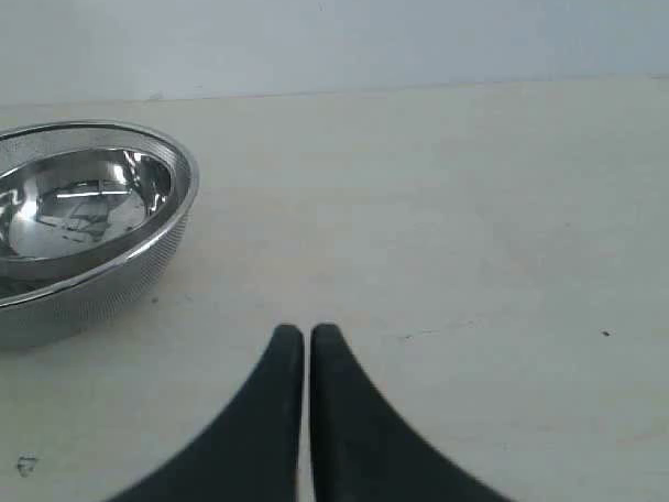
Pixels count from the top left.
How much further along its pointing direction must the tool tip go to reach the level of the steel bowls at (65, 228)? Round it. 27 centimeters
How far do I shift left or right to line up with the steel bowls at (65, 228)? Round it. left: 18 centimeters
